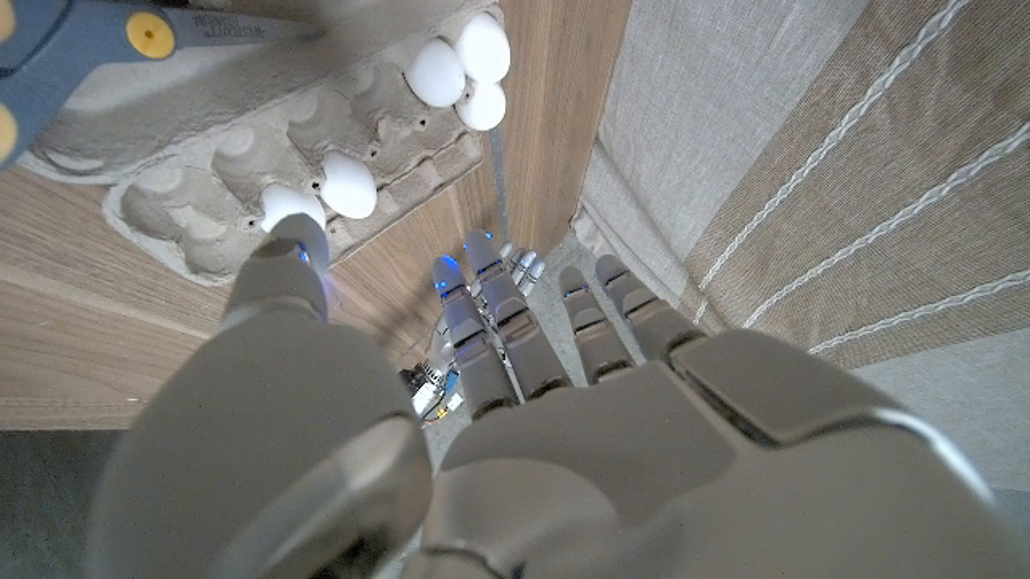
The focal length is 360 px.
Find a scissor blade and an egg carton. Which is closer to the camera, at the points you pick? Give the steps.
Scissor blade: pixel (205, 26), depth ≈ 17.4 cm
Egg carton: pixel (301, 102), depth ≈ 22.5 cm
Depths: 17.4 < 22.5
Closer: scissor blade
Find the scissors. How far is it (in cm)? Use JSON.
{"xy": [119, 32], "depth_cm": 14.8}
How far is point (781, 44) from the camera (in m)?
0.392
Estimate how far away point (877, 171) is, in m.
0.401
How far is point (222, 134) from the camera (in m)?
0.202
